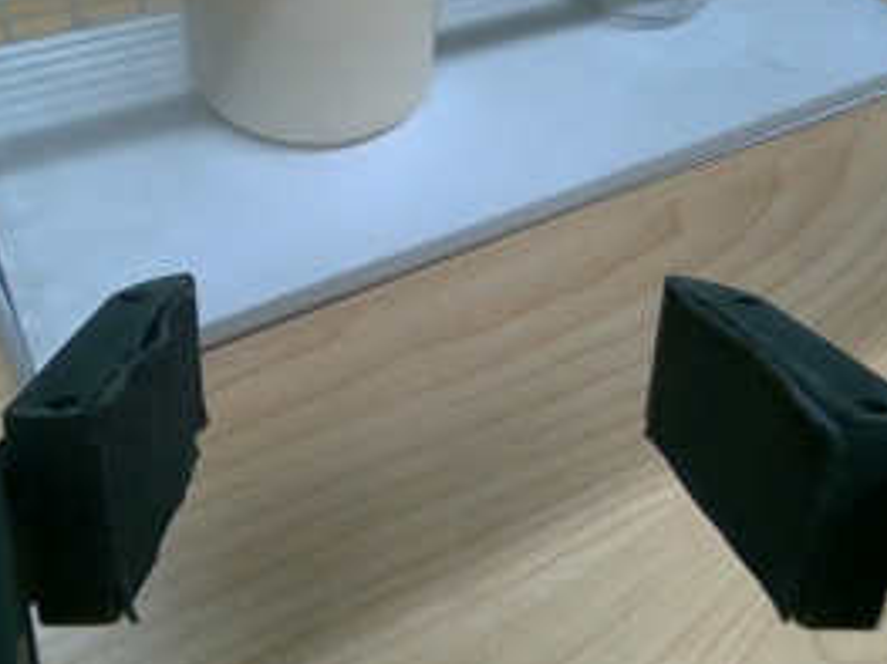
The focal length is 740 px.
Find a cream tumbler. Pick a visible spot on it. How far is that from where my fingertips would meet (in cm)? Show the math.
Where the fingertips would meet: at (416, 332), depth ~ 11.4 cm
Cream tumbler: at (308, 5), depth ~ 20.3 cm
Ahead = object depth - fingertip depth = 20.3 - 11.4 = 8.9 cm
Right of the fingertips ~ -2.2 cm
Down from the fingertips ~ -8.5 cm
Distance = sqrt(ahead**2 + right**2 + down**2) = sqrt(8.9**2 + (-2.2)**2 + (-8.5)**2) = 12.5 cm
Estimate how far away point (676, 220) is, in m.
0.257
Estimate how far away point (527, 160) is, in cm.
24.7
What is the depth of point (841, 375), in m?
0.072
